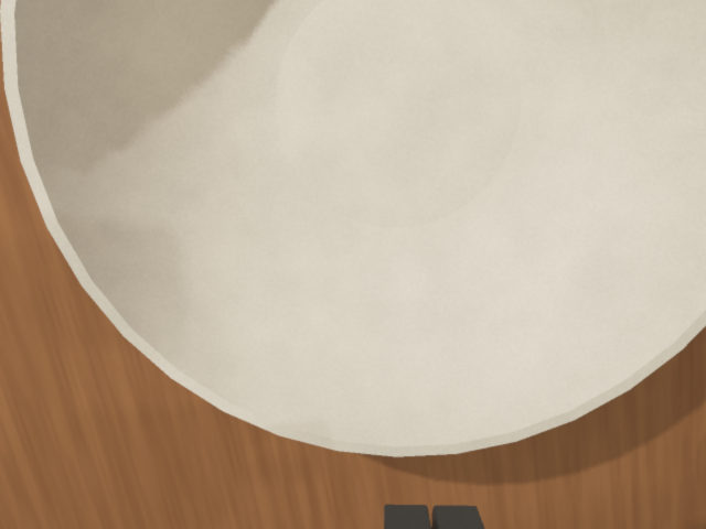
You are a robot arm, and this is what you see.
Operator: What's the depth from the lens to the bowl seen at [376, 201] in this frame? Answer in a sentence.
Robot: The depth at the bowl seen at [376, 201] is 16.9 cm.
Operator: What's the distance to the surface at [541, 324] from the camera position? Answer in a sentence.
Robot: The surface at [541, 324] has a depth from the camera of 15.2 cm.
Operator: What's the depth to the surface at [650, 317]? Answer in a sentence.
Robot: The surface at [650, 317] is at a depth of 13.6 cm.
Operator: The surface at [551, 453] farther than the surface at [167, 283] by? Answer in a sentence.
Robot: Behind the surface at [167, 283], at a greater camera distance, sits the surface at [551, 453], by 5.5 cm.
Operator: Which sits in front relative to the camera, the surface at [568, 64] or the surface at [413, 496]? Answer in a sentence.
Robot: Checking the surface at [568, 64] against the surface at [413, 496], the one with less depth is the surface at [568, 64].
